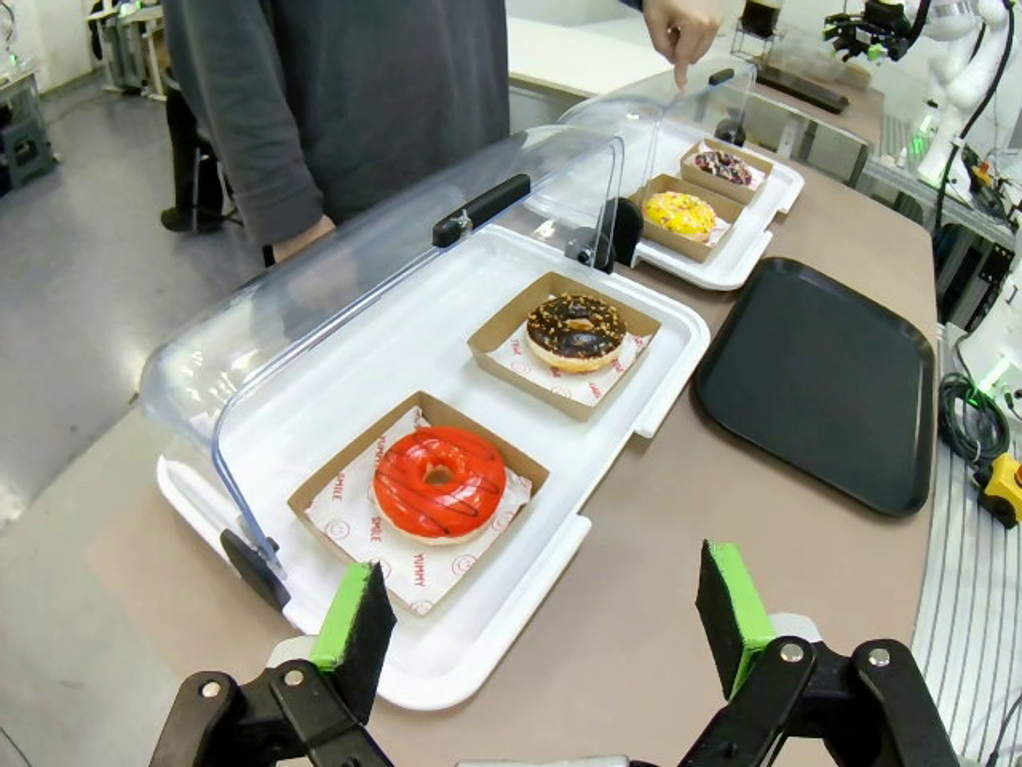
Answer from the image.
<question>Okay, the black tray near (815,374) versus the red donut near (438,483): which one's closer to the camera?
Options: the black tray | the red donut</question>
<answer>the red donut</answer>
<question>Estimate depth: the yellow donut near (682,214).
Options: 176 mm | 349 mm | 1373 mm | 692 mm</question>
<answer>692 mm</answer>
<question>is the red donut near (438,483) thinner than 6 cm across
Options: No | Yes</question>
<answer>No</answer>
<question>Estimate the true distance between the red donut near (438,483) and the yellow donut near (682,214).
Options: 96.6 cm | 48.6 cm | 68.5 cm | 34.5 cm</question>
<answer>48.6 cm</answer>
